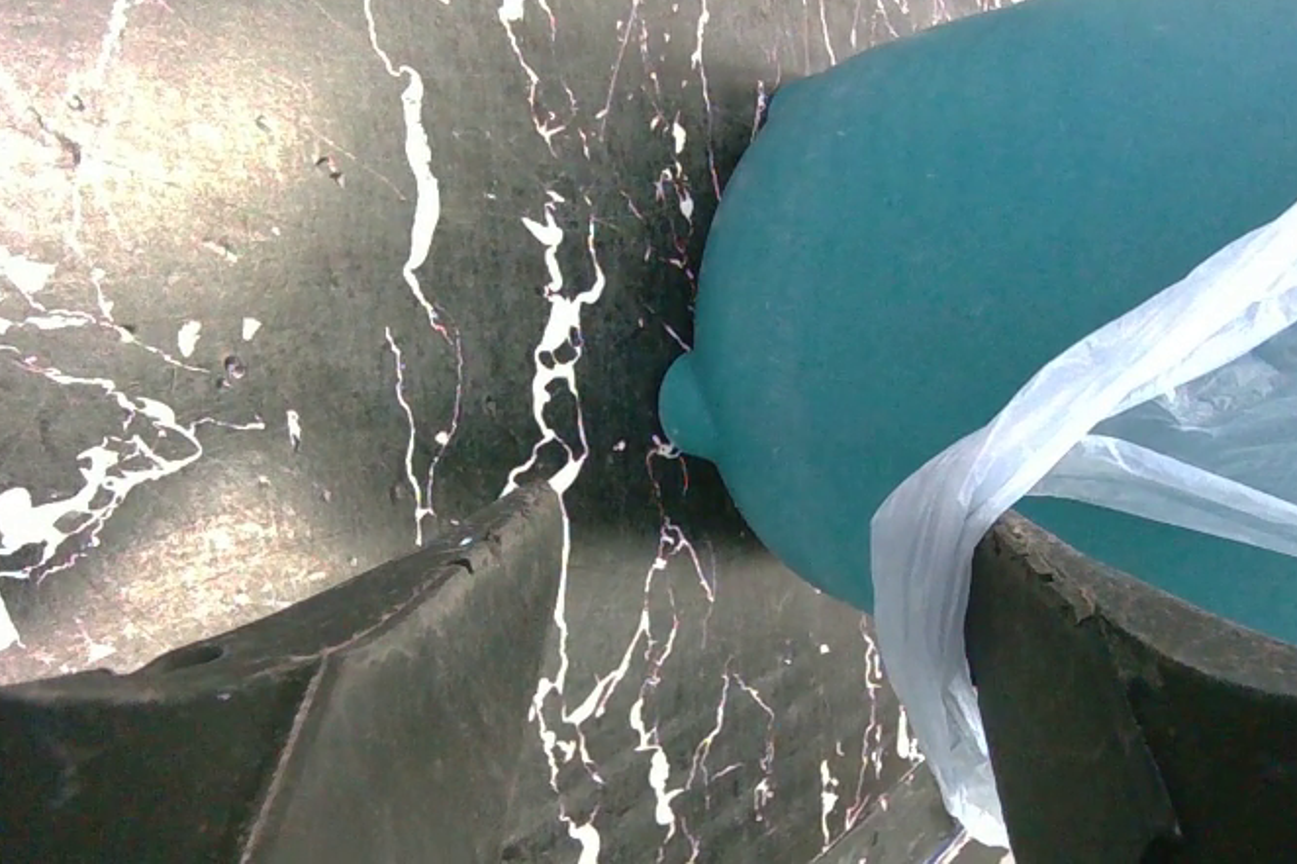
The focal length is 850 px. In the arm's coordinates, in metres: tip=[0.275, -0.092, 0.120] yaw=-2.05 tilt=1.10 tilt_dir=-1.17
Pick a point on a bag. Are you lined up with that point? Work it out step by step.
Bag: at (1127, 394)
Spot straight below the gripper: (752, 502)
Offset right in the picture ≈ 0.022 m
Offset up in the picture ≈ 0.021 m
Picture right, in the arm's axes = (cos(yaw), sin(yaw)) = (cos(-2.05), sin(-2.05)) = (-0.461, -0.887)
Picture up, in the arm's axes = (-sin(yaw), cos(yaw)) = (0.887, -0.461)
Move = offset right * picture right + offset up * picture up = 0.022 * (-0.461, -0.887) + 0.021 * (0.887, -0.461) = (0.008, -0.029) m
Target = tip + move = (0.275, -0.092) + (0.008, -0.029) = (0.283, -0.121) m
Distance to move = sqrt(0.008^2 + (-0.029)^2) = 0.030 m
Lined up (within 0.02 m)? 0.030 >= 0.02, so no
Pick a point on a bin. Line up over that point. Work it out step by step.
Bin: at (972, 236)
Spot straight below the gripper: (752, 502)
Offset right in the picture ≈ 0.068 m
Offset up in the picture ≈ 0.050 m
Picture right, in the arm's axes = (cos(yaw), sin(yaw)) = (cos(-2.05), sin(-2.05)) = (-0.461, -0.887)
Picture up, in the arm's axes = (-sin(yaw), cos(yaw)) = (0.887, -0.461)
Move = offset right * picture right + offset up * picture up = 0.068 * (-0.461, -0.887) + 0.050 * (0.887, -0.461) = (0.013, -0.083) m
Target = tip + move = (0.275, -0.092) + (0.013, -0.083) = (0.288, -0.175) m
Distance to move = sqrt(0.013^2 + (-0.083)^2) = 0.084 m
Lined up already (within 0.02 m)? 0.084 >= 0.02, so no
